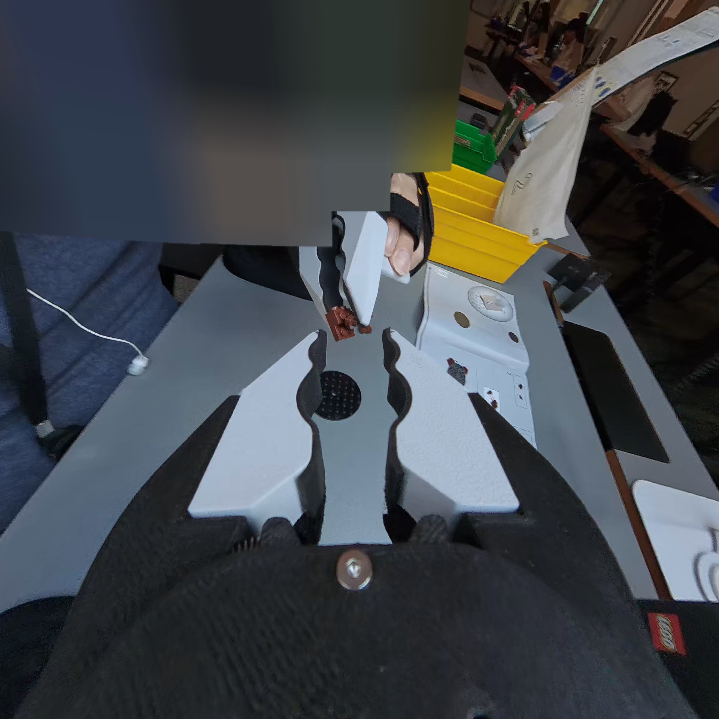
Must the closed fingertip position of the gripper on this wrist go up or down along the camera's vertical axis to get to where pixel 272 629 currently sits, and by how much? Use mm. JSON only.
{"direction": "down", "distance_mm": 52}

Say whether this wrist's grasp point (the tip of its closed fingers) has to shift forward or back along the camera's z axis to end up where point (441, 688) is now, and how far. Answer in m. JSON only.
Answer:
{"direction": "back", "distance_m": 0.114}

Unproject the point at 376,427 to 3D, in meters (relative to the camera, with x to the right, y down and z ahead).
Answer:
(0.020, 0.076, 0.339)

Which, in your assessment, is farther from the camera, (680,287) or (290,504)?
(680,287)

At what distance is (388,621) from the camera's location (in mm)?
44

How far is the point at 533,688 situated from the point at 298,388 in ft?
0.258

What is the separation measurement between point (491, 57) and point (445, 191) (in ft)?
21.623

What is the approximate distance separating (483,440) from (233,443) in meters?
0.065

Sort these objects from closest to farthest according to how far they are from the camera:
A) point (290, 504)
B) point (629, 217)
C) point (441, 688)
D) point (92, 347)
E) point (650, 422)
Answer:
point (441, 688) → point (290, 504) → point (92, 347) → point (650, 422) → point (629, 217)

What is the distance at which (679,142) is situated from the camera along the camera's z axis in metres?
1.700

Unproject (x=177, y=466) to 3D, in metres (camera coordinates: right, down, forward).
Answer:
(-0.043, 0.026, 0.072)

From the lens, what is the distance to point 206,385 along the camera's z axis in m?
0.316

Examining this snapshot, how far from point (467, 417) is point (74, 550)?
11.69 inches

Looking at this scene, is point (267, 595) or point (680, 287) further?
point (680, 287)

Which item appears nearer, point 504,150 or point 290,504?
point 290,504

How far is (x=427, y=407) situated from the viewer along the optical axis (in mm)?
89

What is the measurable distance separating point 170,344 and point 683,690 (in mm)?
528

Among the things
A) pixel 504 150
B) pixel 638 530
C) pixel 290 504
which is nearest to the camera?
pixel 290 504

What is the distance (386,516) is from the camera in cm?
28.5

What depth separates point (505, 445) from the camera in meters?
0.077

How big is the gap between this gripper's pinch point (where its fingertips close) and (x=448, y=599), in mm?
119

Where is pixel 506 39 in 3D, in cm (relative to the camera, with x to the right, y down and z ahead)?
(227.8, -497.7, 468.7)

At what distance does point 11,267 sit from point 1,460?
0.154m

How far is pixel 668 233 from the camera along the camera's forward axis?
184.6cm

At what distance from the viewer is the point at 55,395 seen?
24.8 cm

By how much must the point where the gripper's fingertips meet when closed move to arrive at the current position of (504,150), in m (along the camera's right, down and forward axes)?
(0.472, -0.665, 0.826)

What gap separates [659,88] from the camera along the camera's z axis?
349.2 centimetres
